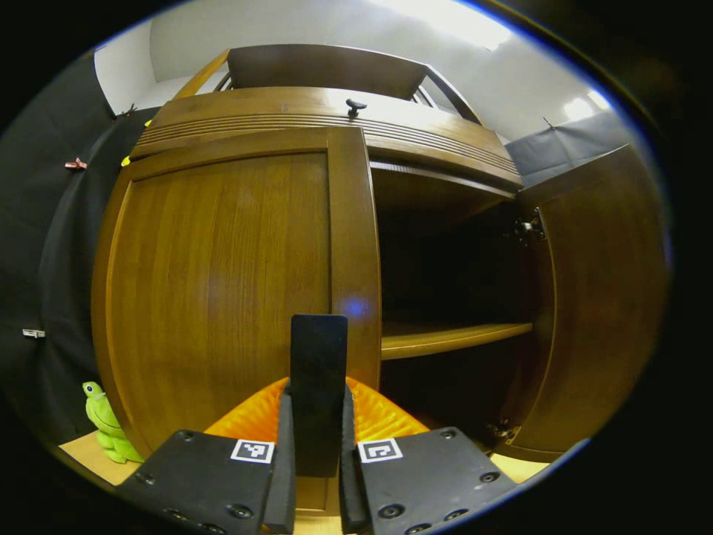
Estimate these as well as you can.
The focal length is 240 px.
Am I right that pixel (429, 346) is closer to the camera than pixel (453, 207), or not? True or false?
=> true
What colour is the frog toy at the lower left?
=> Bright green
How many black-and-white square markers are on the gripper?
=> There are two square markers on the gripper.
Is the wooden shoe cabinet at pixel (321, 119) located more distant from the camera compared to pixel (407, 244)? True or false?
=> false
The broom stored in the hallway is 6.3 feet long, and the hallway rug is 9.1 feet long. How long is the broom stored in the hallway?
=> 6.3 feet
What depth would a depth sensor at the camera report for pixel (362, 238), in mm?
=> about 183 millimeters
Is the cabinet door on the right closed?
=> No, it is open.
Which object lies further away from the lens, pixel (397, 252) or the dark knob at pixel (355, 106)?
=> pixel (397, 252)
